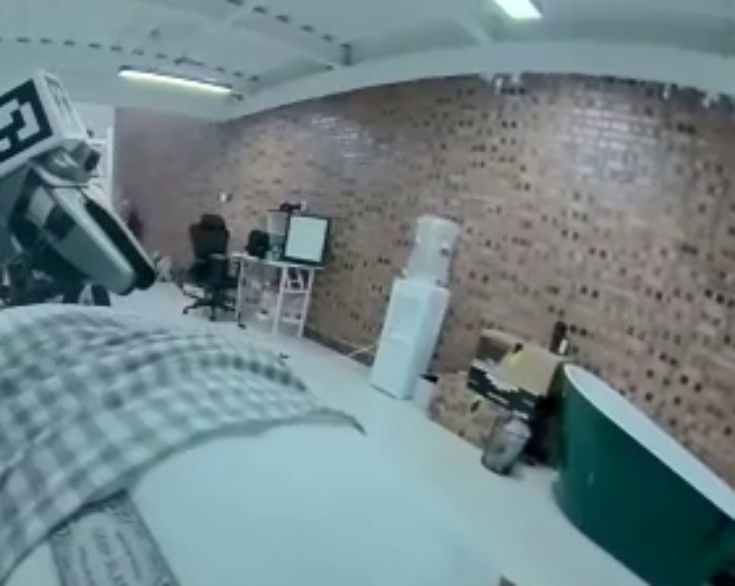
Query: Work out how far pixel column 529, row 207 is from the camera's viewpoint. Use centimeters. Number only.
Result: 284
Query: Work out how far pixel column 513, row 200 is from the camera's viewpoint. Use centimeters. Number only.
Result: 291
Query: Work out how far pixel column 506, row 184 is from the camera's viewpoint. Use centimeters. Number only.
Result: 295
Query: Work out how far pixel column 210, row 207 is from the camera's viewpoint. Use centimeters. Number only.
Result: 520
Query: Work out how far pixel column 278, row 226 is from the camera's viewpoint. Use centimeters. Number only.
Result: 382
